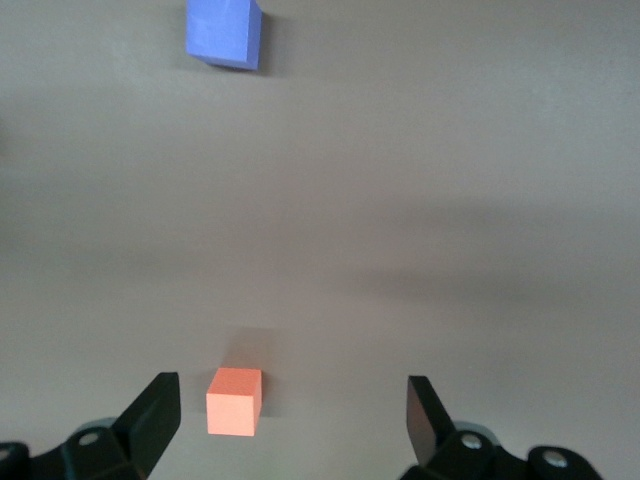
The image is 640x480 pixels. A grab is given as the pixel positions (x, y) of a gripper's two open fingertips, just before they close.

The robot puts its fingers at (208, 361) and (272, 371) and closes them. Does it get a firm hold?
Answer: No

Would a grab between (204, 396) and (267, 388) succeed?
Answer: Yes

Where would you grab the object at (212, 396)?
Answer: [[207, 382], [261, 418]]

